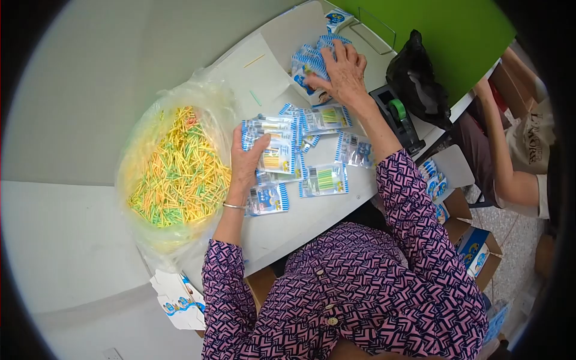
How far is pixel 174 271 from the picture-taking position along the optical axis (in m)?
0.431

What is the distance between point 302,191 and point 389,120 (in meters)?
0.235

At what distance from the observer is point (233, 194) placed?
0.348 m

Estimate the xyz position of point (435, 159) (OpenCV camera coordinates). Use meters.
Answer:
(0.544, -0.092, 0.473)

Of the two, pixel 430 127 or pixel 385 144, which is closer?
pixel 385 144

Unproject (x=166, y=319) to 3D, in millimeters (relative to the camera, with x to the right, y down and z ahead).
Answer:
(-597, 701, 626)

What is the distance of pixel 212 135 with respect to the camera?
424 millimetres

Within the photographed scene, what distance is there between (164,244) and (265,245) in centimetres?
29.7

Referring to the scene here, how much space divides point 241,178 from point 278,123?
13.1 centimetres

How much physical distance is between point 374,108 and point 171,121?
49.1 centimetres

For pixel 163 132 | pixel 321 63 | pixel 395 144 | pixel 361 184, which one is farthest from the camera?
pixel 163 132

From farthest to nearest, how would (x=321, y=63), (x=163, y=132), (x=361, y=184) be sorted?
(x=163, y=132)
(x=361, y=184)
(x=321, y=63)

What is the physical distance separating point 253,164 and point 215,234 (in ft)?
0.525

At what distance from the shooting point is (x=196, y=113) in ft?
1.356

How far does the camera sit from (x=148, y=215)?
1.499ft

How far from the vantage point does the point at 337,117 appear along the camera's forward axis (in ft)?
1.200

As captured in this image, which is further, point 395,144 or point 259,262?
point 259,262

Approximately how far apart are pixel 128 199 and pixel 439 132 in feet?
3.083

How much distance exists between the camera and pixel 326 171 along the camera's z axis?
38.1cm

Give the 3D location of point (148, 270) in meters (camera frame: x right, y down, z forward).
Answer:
(-0.570, 0.367, 0.577)

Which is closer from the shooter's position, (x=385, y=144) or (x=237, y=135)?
(x=385, y=144)

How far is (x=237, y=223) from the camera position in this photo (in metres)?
0.360

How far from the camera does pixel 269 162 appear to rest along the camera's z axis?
0.368 meters
